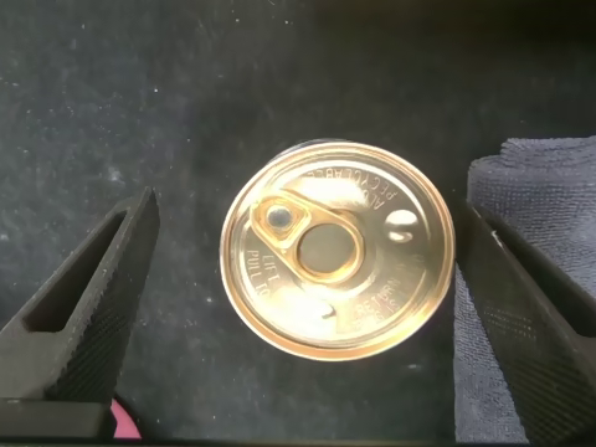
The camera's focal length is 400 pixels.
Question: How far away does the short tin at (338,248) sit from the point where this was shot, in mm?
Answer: 114

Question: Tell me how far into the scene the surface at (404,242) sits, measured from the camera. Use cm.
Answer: 11.3

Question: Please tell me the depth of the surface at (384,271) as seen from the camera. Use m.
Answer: 0.116

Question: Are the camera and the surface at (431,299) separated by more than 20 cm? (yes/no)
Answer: No.

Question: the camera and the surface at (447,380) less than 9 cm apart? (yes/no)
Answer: No.

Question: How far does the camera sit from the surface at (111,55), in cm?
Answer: 12.9

